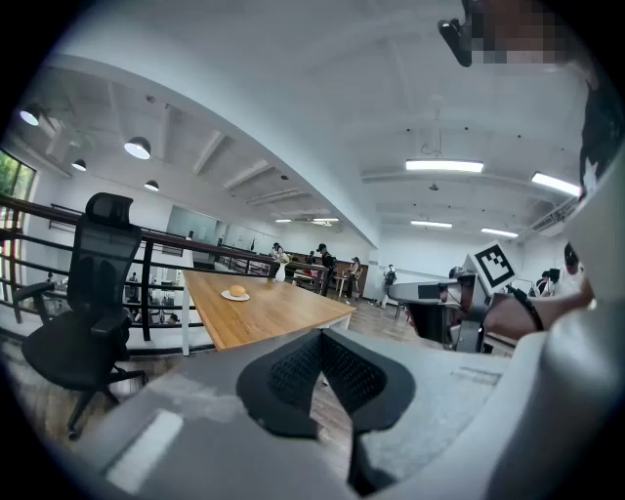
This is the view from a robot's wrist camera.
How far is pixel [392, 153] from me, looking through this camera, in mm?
2515 mm
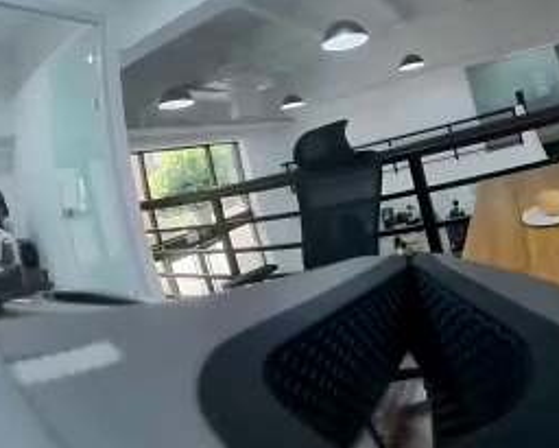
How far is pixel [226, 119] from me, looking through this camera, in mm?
6300 mm
